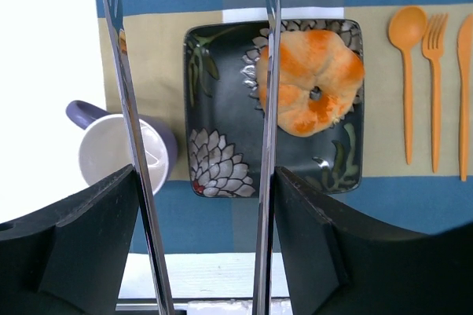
From the end effector fingertips to the bread seen at (312,83) it is 0.197 m.
Of the orange spoon seen at (408,29) and the dark flowered plate seen at (221,100), the one the claw is nearest to is the dark flowered plate.
The straight-line distance between the gripper tips and the mug seen at (124,155) is 0.212 m.
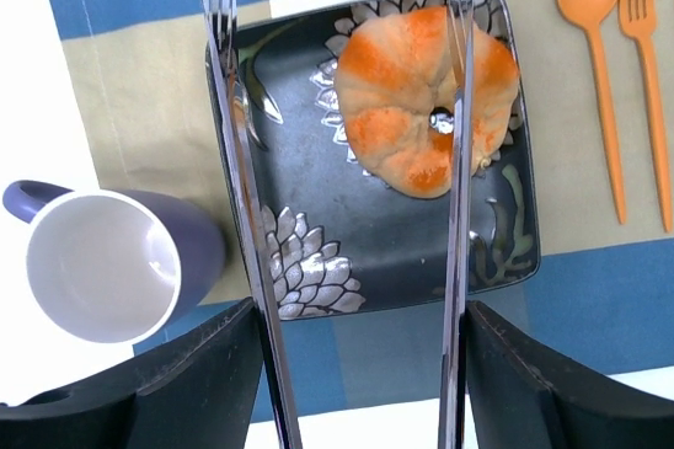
From the end effector fingertips to the purple mug seen at (105,265) it is 0.213 m.
Of the blue-and-beige placemat seen at (646,308) and the bread seen at (418,99), the one the claw is nearest to is the bread.
The straight-line distance between the gripper tips and the orange spoon seen at (594,62) is 0.261 m.
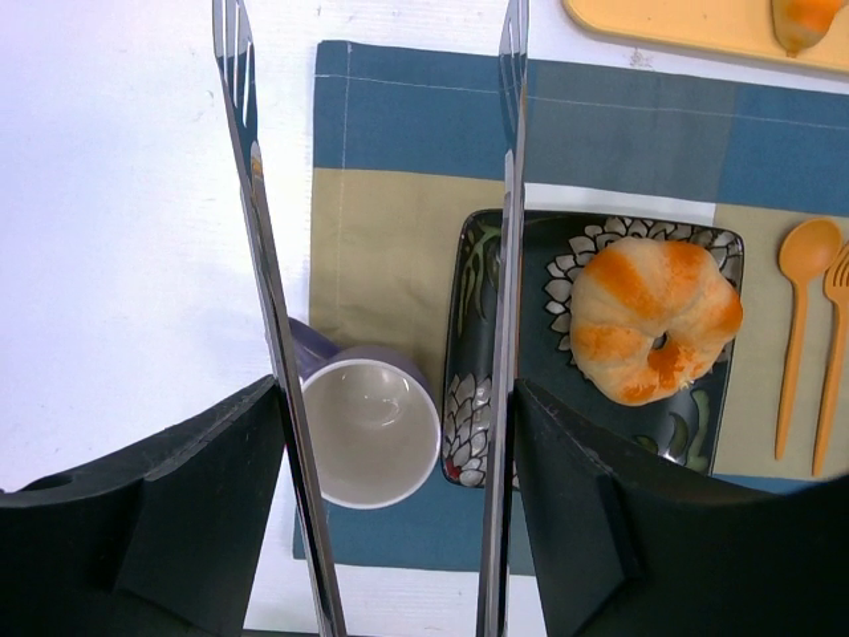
From the end effector fingertips to the plate seen at (584,232) it is 0.242 m.
